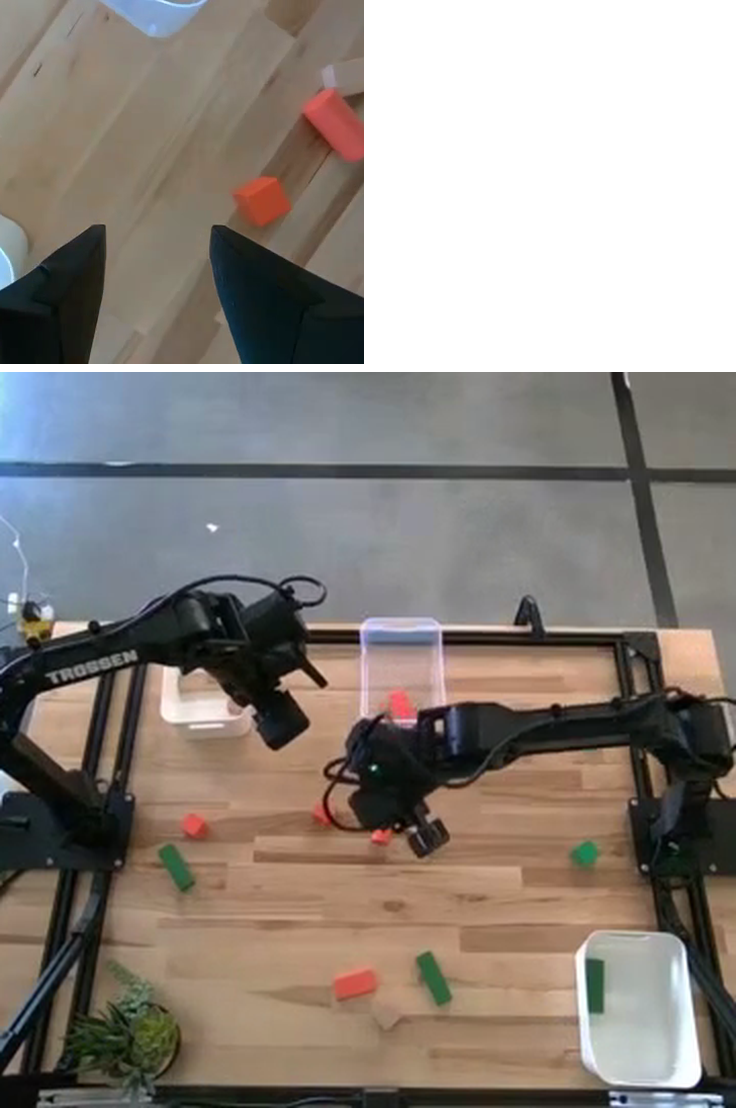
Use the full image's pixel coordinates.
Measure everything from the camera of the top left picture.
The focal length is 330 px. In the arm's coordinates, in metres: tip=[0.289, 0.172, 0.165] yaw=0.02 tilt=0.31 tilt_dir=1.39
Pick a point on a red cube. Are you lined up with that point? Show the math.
Red cube: at (260, 198)
Going straight down, the gripper lands at: (133, 198)
Gap right in the image ≈ 0.103 m
Gap up in the image ≈ 0.001 m
Image right, in the arm's axes = (cos(yaw), sin(yaw)) = (cos(0.02), sin(0.02)) = (1.000, 0.020)
Image up, in the arm's axes = (-sin(yaw), cos(yaw)) = (-0.020, 1.000)
Move = gap right × image right + gap up × image up = 0.103 × (1.000, 0.020) + 0.001 × (-0.020, 1.000) = (0.103, 0.003) m
Goal = tip + move = (0.289, 0.172) + (0.103, 0.003) = (0.392, 0.175) m
Length of the move = √(0.103² + 0.003²) = 0.103 m
Lined up (within 0.02 m)? 0.103 ≥ 0.02, so no
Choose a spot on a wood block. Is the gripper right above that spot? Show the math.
Wood block: at (363, 73)
Going straight down, the gripper lands at: (133, 198)
Gap right in the image ≈ 0.199 m
Gap up in the image ≈ 0.107 m
Image right, in the arm's axes = (cos(yaw), sin(yaw)) = (cos(0.02), sin(0.02)) = (1.000, 0.020)
Image up, in the arm's axes = (-sin(yaw), cos(yaw)) = (-0.020, 1.000)
Move = gap right × image right + gap up × image up = 0.199 × (1.000, 0.020) + 0.107 × (-0.020, 1.000) = (0.197, 0.111) m
Goal = tip + move = (0.289, 0.172) + (0.197, 0.111) = (0.486, 0.283) m
Length of the move = √(0.197² + 0.111²) = 0.226 m
Lined up (within 0.02 m)? 0.226 ≥ 0.02, so no
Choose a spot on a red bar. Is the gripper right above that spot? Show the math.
Red bar: at (339, 124)
Going straight down, the gripper lands at: (133, 198)
Gap right in the image ≈ 0.171 m
Gap up in the image ≈ 0.062 m
Image right, in the arm's axes = (cos(yaw), sin(yaw)) = (cos(0.02), sin(0.02)) = (1.000, 0.020)
Image up, in the arm's axes = (-sin(yaw), cos(yaw)) = (-0.020, 1.000)
Move = gap right × image right + gap up × image up = 0.171 × (1.000, 0.020) + 0.062 × (-0.020, 1.000) = (0.170, 0.065) m
Goal = tip + move = (0.289, 0.172) + (0.170, 0.065) = (0.459, 0.237) m
Length of the move = √(0.170² + 0.065²) = 0.182 m
Lined up (within 0.02 m)? 0.182 ≥ 0.02, so no
